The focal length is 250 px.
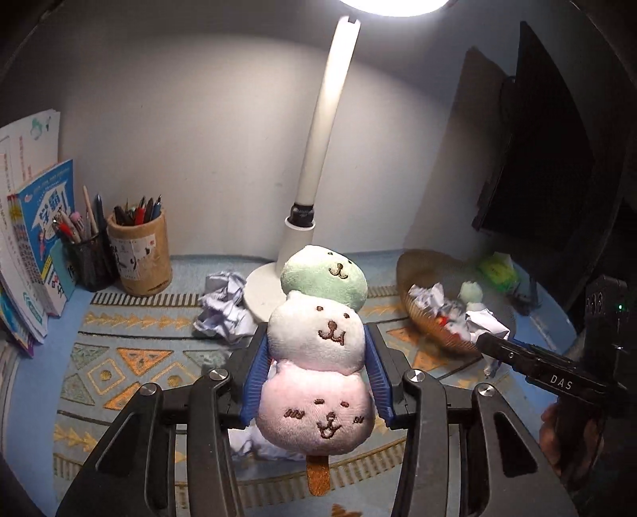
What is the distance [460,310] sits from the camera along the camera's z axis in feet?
1.215

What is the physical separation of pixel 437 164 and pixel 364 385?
0.492 metres

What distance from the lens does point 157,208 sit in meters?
0.288

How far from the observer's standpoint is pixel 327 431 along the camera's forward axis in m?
0.082

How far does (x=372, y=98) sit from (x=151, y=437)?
459 millimetres

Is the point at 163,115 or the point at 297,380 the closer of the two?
the point at 297,380

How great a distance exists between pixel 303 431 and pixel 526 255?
2.800 feet

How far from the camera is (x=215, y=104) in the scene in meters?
0.278

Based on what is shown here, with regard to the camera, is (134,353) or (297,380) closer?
(297,380)

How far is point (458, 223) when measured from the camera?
558 mm

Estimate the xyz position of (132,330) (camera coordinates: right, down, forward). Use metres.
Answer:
(-0.258, 0.091, 0.266)

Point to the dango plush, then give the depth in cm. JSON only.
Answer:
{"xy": [319, 358], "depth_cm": 10.2}

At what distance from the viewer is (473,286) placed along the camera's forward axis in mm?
380

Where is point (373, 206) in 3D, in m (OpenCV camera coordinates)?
(0.113, -0.116, 0.462)

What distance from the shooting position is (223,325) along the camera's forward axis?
0.942 feet

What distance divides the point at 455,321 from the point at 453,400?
359mm

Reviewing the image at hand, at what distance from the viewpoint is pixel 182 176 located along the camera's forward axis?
1.066 feet

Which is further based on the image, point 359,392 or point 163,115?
point 163,115
